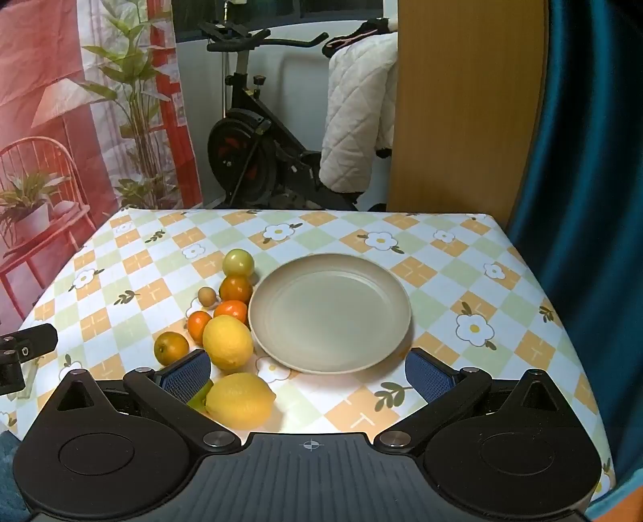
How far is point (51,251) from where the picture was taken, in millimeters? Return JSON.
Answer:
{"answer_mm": 743}
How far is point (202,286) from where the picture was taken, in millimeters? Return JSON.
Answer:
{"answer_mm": 428}
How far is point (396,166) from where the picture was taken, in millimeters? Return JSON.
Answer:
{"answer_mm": 645}
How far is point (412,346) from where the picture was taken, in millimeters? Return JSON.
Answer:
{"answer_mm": 332}
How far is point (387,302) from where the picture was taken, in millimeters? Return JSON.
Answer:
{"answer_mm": 371}
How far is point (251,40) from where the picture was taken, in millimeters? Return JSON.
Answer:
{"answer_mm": 723}
